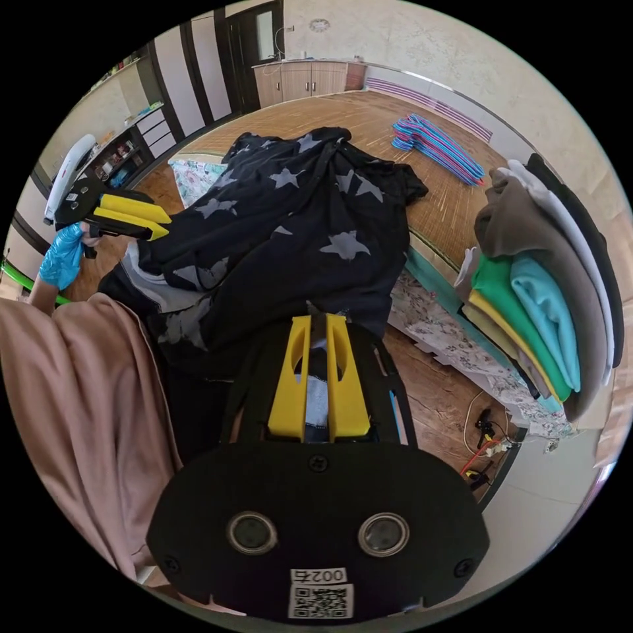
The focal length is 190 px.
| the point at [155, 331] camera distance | 24.2cm |
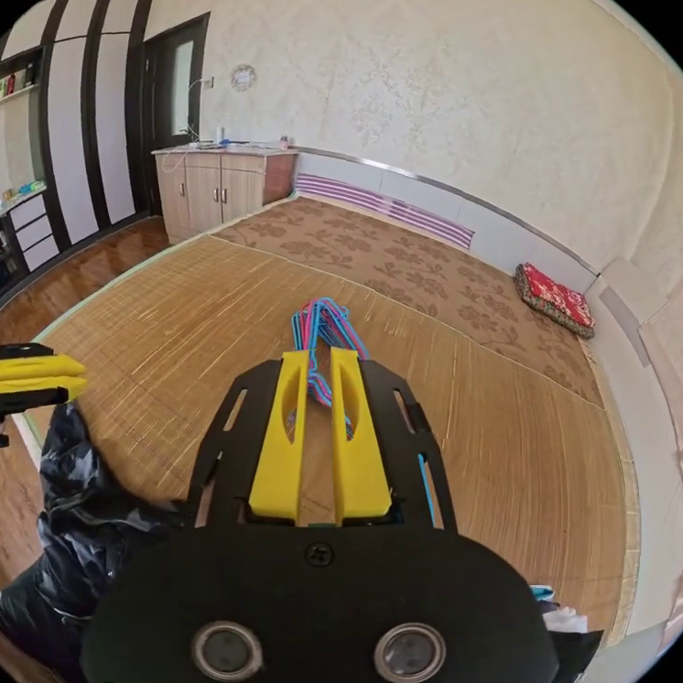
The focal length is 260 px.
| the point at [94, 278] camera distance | 237.0cm |
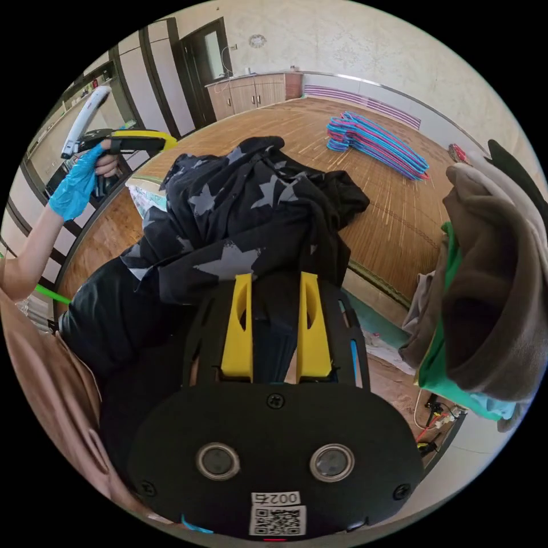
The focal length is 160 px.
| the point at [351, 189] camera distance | 41.3cm |
